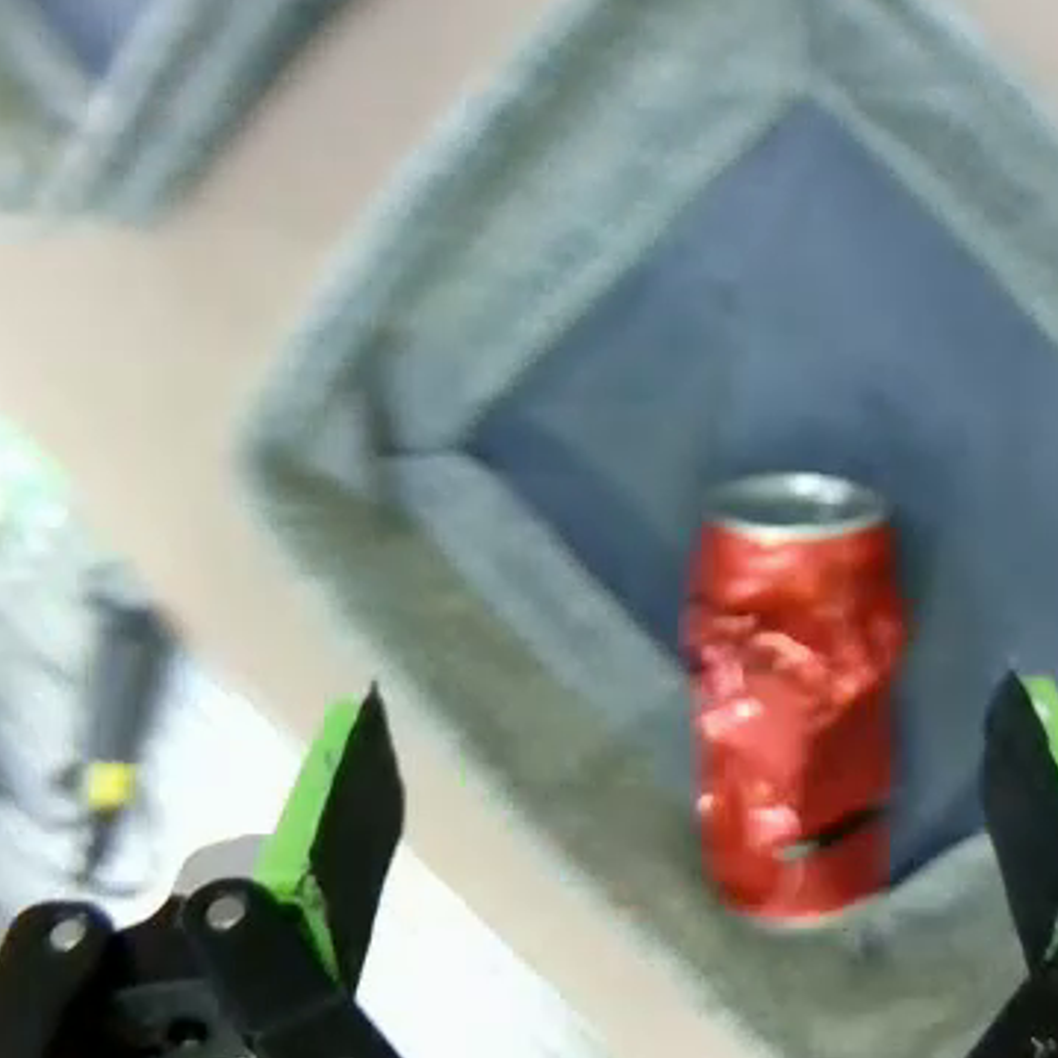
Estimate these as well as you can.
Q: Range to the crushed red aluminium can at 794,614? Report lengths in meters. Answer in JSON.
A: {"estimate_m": 0.271}
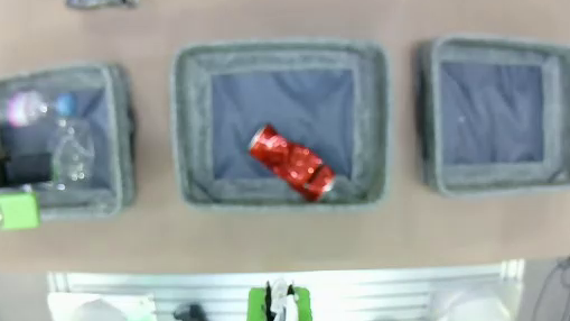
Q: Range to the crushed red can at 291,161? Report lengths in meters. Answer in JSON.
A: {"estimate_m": 0.555}
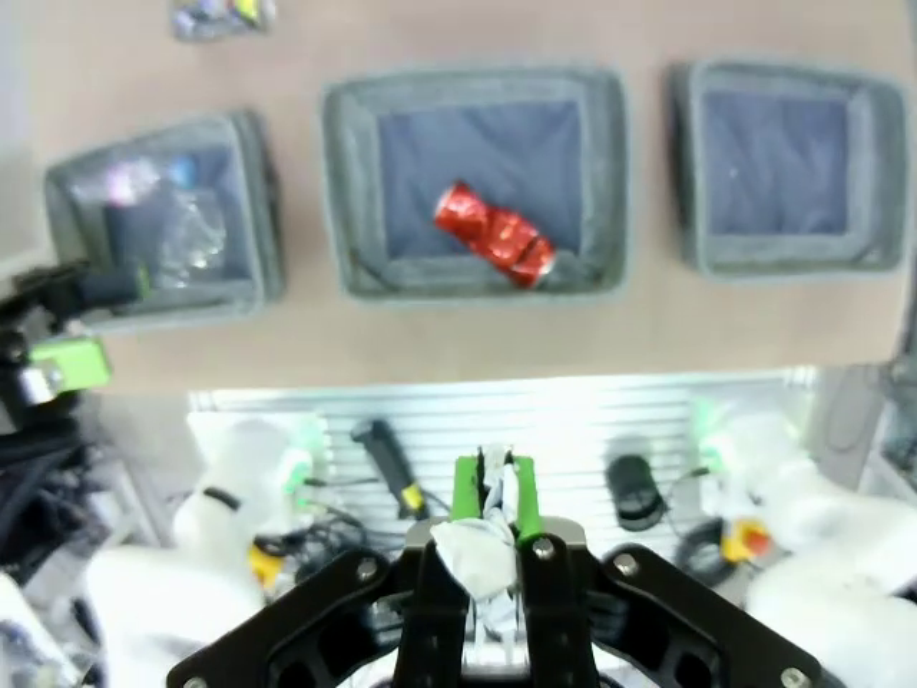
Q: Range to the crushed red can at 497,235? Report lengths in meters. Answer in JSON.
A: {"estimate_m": 0.502}
